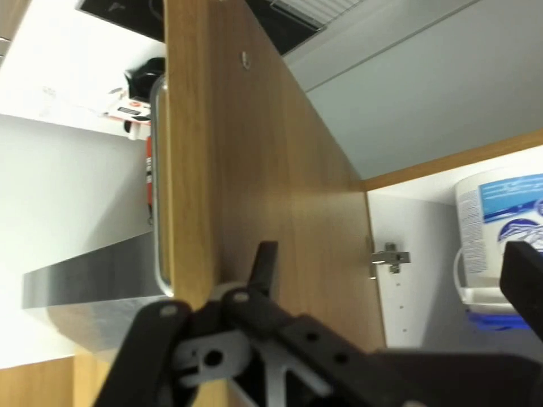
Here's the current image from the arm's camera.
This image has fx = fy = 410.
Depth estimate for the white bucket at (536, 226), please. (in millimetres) 465 millimetres
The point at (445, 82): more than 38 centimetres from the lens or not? Yes
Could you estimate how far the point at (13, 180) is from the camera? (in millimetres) 1449 millimetres
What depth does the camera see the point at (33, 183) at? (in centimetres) 148.2 centimetres
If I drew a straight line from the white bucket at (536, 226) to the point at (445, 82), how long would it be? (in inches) 19.4 inches
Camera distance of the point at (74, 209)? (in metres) 1.542 metres
